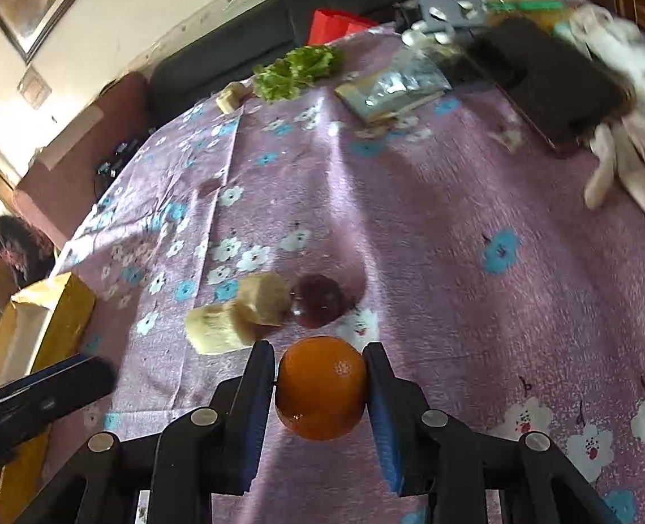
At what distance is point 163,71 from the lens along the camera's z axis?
1.390m

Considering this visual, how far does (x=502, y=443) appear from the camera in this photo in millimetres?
67

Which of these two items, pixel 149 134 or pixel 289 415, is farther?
pixel 149 134

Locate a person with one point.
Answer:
(14, 247)

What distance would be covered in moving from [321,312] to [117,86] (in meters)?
1.866

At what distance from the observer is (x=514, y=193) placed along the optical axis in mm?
166

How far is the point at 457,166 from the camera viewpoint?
0.672ft

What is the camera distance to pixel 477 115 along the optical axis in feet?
0.722

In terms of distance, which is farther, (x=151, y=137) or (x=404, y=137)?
(x=151, y=137)

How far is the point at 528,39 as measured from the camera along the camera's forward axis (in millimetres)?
204

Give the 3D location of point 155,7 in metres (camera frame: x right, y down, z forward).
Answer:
(-0.843, -1.303, 1.264)

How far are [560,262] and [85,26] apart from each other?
7.591ft

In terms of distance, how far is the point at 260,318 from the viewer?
7.30 inches

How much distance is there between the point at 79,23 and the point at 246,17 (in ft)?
3.729

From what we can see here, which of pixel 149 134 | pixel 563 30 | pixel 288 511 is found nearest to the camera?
pixel 288 511

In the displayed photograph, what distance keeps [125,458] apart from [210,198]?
0.947ft

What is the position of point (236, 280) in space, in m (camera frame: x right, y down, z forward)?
(-0.060, 0.013, 0.237)

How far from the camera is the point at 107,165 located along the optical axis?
128.7 centimetres
